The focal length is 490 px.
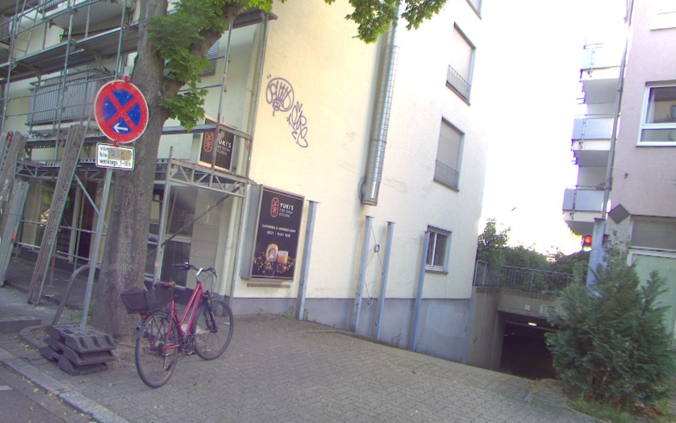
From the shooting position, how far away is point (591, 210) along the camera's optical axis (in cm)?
1994

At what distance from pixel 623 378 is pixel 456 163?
37.1 ft

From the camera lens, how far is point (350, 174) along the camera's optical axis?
36.8 feet

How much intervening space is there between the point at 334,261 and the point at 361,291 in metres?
1.11

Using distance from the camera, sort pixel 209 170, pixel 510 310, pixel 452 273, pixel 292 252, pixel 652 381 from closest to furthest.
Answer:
pixel 652 381
pixel 209 170
pixel 292 252
pixel 452 273
pixel 510 310

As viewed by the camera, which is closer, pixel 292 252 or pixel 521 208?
pixel 292 252

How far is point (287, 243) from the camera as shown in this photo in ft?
30.0

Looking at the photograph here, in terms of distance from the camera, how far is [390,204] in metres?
12.8

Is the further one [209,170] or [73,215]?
[73,215]

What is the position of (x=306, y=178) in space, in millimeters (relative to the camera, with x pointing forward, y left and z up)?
(9867, 642, 627)

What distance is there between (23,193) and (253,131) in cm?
511

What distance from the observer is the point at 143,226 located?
584cm

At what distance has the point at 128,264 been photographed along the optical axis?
5723mm

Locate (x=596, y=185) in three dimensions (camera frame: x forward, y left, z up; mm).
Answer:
(22690, -11253, 1036)

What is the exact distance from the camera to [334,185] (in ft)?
35.1

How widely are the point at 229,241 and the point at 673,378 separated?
6450 millimetres

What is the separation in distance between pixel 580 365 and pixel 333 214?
5.95m

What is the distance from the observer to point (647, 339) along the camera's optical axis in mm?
5587

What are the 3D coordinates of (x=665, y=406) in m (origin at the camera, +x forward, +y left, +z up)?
(6.02, -3.89, -2.24)

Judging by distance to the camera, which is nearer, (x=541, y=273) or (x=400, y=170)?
(x=400, y=170)

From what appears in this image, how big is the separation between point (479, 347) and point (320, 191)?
40.1 feet

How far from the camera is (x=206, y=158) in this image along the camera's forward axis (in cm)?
812

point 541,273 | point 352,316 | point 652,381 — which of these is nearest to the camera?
point 652,381
